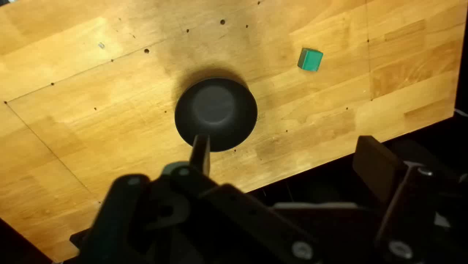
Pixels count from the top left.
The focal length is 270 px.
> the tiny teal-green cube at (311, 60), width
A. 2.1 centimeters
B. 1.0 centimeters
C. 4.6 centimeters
C. 4.6 centimeters
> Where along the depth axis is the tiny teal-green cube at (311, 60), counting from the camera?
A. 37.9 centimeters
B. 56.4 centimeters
B. 56.4 centimeters
